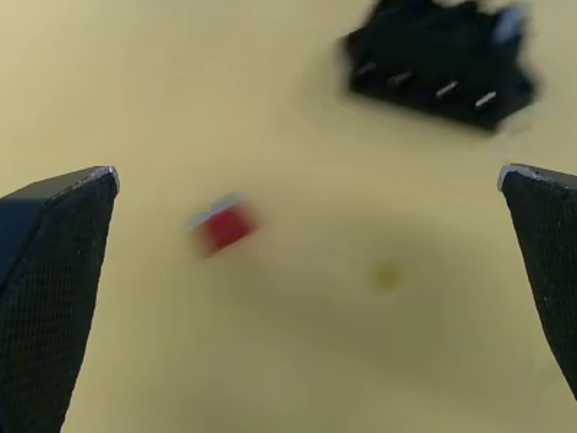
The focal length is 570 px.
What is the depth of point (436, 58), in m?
0.214
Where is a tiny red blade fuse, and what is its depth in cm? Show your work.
Position in the image: (225, 222)
Edges: (201, 235), (247, 211)
Size in the image = √((247 − 201)² + (235 − 211)²) = 52 px
Actual size ≈ 1.9 cm
Distance = focal length × actual size ÷ size in the image = 570 × 1.9 ÷ 52 = 20.8 cm
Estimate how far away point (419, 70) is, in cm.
21.9
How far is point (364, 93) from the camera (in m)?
0.231
